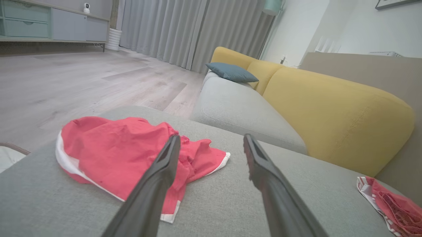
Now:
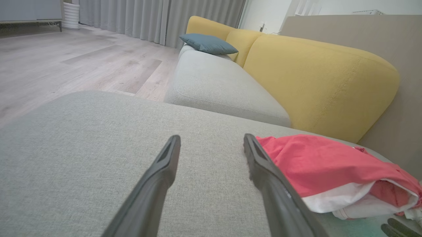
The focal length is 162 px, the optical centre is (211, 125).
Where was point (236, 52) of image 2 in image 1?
[257, 81]
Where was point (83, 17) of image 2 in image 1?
[123, 41]
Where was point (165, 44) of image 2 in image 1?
[191, 69]
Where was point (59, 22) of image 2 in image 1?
[103, 44]
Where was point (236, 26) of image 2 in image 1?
[257, 57]
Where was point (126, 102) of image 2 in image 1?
[167, 118]
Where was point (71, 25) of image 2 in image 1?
[112, 47]
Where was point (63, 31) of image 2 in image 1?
[106, 51]
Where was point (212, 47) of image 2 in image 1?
[235, 76]
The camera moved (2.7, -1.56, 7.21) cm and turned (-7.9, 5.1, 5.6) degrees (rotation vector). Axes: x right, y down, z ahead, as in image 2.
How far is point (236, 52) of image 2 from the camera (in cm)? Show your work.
In image 1: (257, 81)
Lens distortion: small
Corrected for the turn = (257, 81) rotated by (7.9, -5.1, -5.6) degrees = (238, 53)
Parallax in x = 238 − 236 = 2 px, too small to triangulate
Depth by eye ≈ 174.0 cm
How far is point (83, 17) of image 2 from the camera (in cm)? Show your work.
In image 1: (123, 41)
Lens distortion: too large to triangulate
Depth by eye ≈ 295.5 cm
